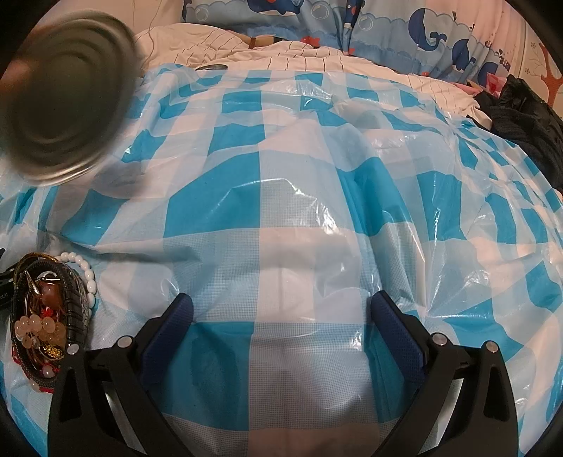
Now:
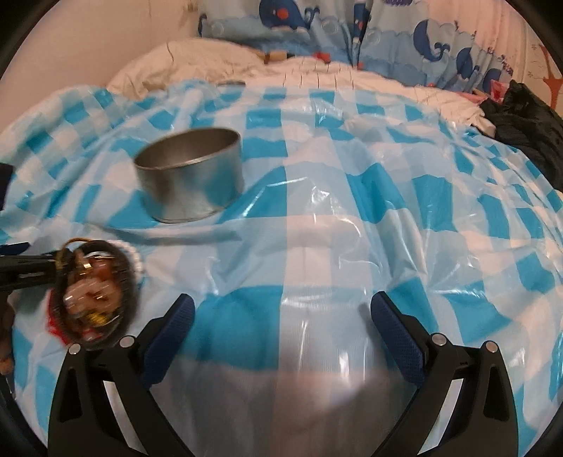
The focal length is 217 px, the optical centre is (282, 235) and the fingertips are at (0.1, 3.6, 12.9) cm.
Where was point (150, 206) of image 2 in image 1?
[105, 211]
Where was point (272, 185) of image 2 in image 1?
[242, 186]
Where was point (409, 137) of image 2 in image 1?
[409, 125]
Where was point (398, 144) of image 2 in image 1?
[398, 132]
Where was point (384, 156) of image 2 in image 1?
[382, 145]
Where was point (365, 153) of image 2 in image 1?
[358, 141]
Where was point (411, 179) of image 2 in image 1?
[415, 175]
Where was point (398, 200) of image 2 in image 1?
[398, 206]
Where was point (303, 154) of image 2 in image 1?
[285, 141]
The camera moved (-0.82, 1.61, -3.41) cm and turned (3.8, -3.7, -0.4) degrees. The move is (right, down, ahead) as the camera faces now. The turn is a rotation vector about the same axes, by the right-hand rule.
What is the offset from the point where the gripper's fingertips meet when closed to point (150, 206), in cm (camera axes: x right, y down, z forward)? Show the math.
Match in image 1: (105, 211)
Lens distortion: too large to triangulate
Estimated depth ≈ 15.7 cm
Right of the camera ≈ -11.1 cm
Down from the camera ≈ -2.5 cm
From the fingertips = (right, down, depth) − fingertips = (-11.1, -2.5, 15.7) − (0.1, 3.6, 12.9) = (-11.2, -6.1, 2.8) cm
Between the fingers? no
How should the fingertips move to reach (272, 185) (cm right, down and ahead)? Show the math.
Match in image 1: (242, 186)
Lens distortion: too large to triangulate
Estimated depth ≈ 16.1 cm
Right of the camera = (x − centre x) × depth / focal length = (272 − 282) × 16.1 / 217 = -0.7 cm
Down from the camera = (y − centre y) × depth / focal length = (185 − 235) × 16.1 / 217 = -3.7 cm
From the fingertips = (right, down, depth) − fingertips = (-0.7, -3.7, 16.1) − (0.1, 3.6, 12.9) = (-0.8, -7.3, 3.2) cm
Between the fingers? no
